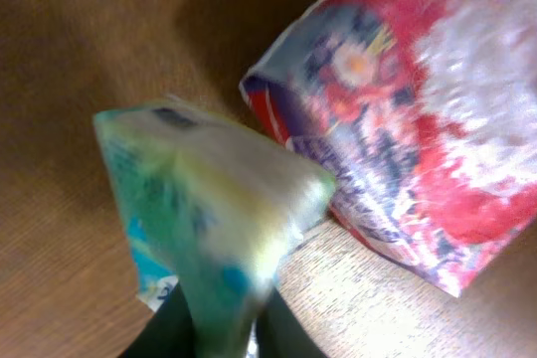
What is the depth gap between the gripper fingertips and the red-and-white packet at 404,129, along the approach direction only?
0.038 m
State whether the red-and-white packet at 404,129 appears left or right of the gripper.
Right
